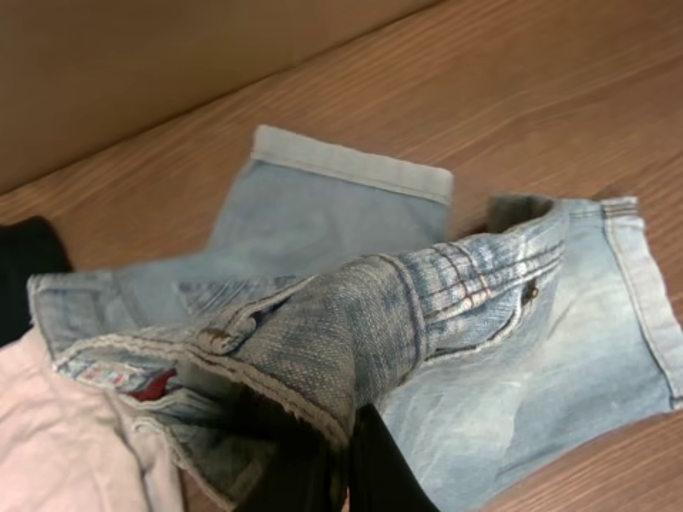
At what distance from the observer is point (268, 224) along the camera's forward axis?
444 mm

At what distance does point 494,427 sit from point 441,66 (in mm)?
355

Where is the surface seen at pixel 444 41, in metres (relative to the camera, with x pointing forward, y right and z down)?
(0.484, 0.108, -0.225)

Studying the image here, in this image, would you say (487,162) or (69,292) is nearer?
(69,292)

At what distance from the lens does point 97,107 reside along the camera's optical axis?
1.299 feet

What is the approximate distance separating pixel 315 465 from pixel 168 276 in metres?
0.399

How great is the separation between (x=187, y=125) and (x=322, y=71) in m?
0.148

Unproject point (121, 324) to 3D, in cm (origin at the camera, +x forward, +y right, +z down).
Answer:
(41.8, -19.9, 6.2)

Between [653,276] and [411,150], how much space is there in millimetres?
259

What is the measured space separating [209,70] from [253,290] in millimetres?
205

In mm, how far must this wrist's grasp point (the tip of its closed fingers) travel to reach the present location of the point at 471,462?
337

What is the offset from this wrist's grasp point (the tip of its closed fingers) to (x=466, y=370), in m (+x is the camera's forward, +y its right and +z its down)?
(0.300, 0.107, 0.064)

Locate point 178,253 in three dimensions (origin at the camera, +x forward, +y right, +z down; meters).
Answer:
(0.437, -0.154, -0.002)

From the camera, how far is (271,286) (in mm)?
433

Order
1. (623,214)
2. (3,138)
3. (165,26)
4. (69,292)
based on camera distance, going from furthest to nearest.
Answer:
1. (623,214)
2. (69,292)
3. (3,138)
4. (165,26)

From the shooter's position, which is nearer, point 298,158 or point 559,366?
point 559,366

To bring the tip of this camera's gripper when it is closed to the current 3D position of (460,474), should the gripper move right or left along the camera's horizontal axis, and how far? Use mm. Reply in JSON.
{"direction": "right", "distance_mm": 99}

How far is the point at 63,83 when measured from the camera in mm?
351

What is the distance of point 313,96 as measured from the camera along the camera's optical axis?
47.2 centimetres

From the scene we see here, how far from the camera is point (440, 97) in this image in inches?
18.55

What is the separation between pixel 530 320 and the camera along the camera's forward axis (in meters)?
0.406

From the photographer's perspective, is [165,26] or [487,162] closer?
[165,26]

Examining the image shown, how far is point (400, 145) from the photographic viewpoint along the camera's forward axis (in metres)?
0.460

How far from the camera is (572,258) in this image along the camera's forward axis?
43.3 centimetres

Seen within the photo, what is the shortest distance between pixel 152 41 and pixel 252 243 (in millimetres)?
185

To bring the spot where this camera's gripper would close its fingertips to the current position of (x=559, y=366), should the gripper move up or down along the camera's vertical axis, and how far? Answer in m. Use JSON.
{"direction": "down", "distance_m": 0.064}

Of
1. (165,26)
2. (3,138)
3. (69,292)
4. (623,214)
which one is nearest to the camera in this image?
(165,26)
